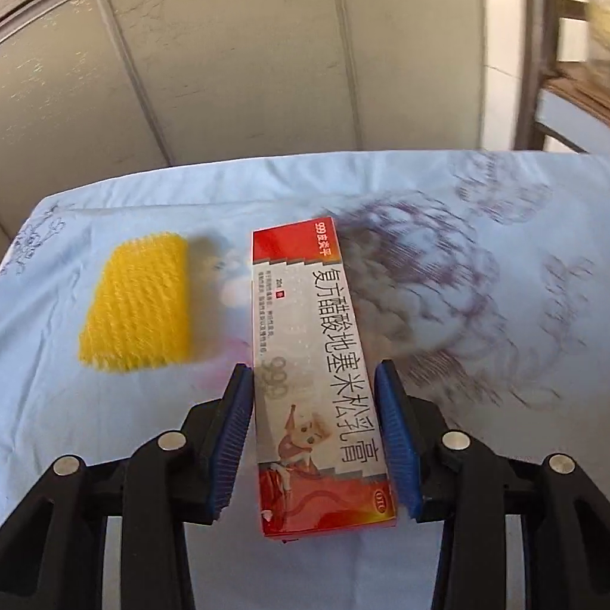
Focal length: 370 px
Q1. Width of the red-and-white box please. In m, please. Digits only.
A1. 0.036

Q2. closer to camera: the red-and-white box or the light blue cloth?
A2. red-and-white box

